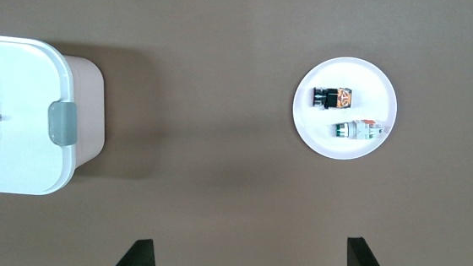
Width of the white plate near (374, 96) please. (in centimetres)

roughly 18.5 cm

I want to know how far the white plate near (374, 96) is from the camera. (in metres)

About 0.591 m from the camera.

